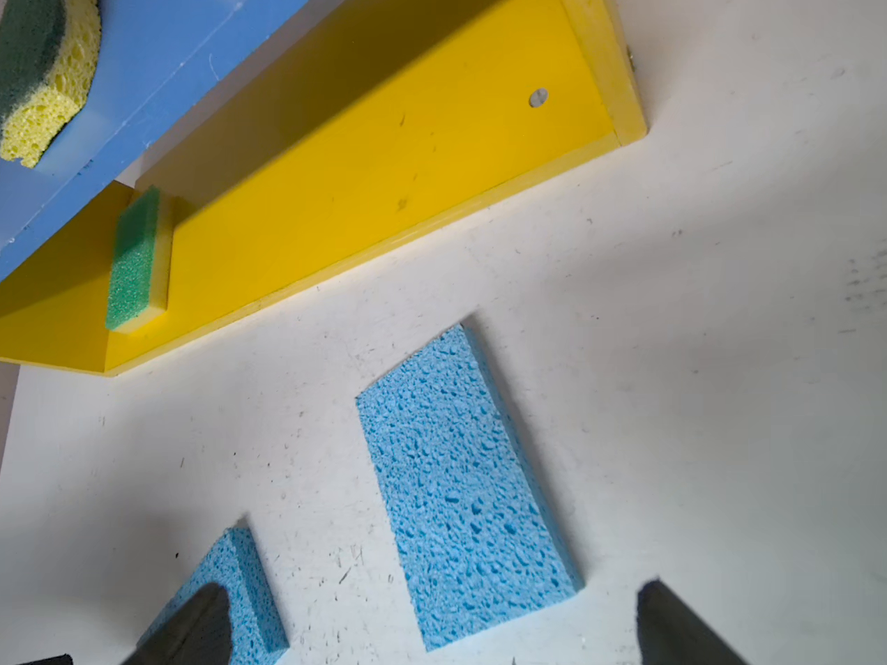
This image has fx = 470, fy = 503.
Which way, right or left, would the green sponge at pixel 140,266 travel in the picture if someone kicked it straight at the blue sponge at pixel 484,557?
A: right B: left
A
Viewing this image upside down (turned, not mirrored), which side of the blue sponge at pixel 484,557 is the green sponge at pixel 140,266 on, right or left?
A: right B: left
A
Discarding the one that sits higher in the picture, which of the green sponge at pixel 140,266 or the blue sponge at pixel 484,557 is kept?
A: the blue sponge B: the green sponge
A
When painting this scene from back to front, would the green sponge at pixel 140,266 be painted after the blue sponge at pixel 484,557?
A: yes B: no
B
